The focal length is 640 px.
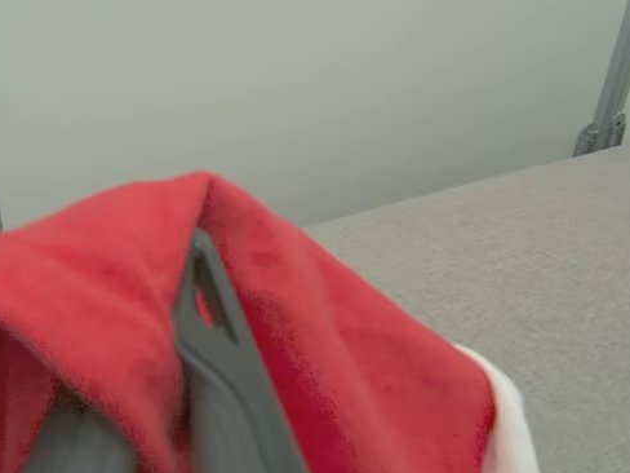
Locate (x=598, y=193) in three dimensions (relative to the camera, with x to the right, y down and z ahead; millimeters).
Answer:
(243, -39, 614)

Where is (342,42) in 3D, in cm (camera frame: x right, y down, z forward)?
(3.3, -24.6, 81.1)

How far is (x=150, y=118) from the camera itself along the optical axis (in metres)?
0.70

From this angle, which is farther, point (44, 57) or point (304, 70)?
point (304, 70)

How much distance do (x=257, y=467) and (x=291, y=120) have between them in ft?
2.57

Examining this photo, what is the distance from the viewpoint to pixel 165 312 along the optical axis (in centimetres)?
8.1

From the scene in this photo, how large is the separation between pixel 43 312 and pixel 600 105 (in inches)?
50.79

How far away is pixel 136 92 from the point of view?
673 mm

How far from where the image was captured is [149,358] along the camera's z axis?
0.241 feet

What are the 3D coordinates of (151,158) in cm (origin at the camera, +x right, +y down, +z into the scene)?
(-19.3, -9.4, 72.8)

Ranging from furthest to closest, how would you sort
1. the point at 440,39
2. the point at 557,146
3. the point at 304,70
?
the point at 557,146
the point at 440,39
the point at 304,70

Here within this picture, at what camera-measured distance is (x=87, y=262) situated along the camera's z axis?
0.08 metres

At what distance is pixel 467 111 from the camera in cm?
102.5

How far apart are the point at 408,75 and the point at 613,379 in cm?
59.9

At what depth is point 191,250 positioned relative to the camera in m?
0.10

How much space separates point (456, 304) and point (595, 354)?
8.2 centimetres

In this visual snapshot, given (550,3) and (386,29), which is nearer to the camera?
(386,29)

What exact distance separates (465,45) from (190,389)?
0.94m

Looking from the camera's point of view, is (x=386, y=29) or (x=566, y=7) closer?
(x=386, y=29)

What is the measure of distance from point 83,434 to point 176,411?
0.042 feet

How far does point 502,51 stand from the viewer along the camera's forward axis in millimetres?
999

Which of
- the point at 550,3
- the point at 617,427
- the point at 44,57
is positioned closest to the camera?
the point at 617,427

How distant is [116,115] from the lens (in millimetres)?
674
